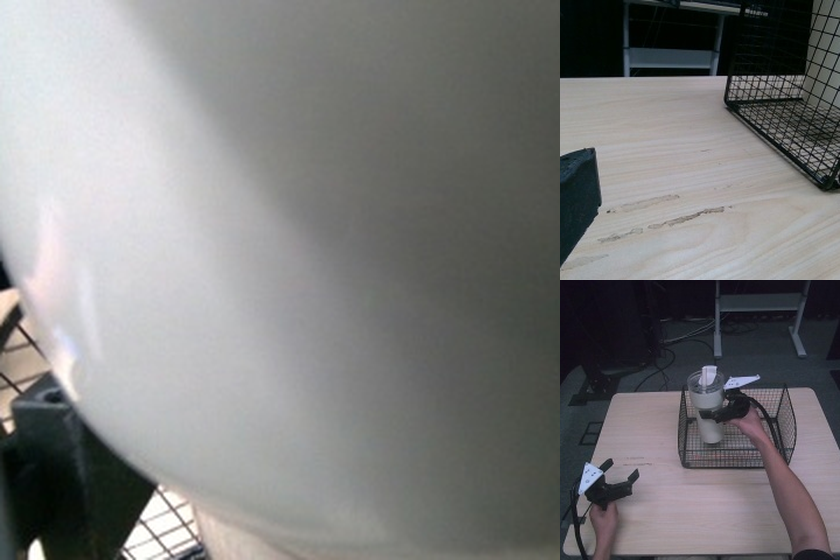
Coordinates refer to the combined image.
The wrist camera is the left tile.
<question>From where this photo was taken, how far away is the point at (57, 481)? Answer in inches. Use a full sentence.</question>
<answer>Along the camera's viewing axis, the point at (57, 481) is 2.8 inches out.</answer>
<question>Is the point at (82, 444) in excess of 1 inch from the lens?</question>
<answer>Yes.</answer>
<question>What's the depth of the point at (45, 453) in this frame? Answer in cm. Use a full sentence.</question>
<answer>The point at (45, 453) sits 7.1 centimetres from the camera.</answer>
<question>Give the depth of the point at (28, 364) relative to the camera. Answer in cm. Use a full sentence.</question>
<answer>From where the picture was taken, the point at (28, 364) is about 38.1 centimetres away.</answer>
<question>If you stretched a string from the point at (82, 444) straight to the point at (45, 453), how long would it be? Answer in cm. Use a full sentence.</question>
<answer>The 3D distance between the point at (82, 444) and the point at (45, 453) comes to 0.5 centimetres.</answer>
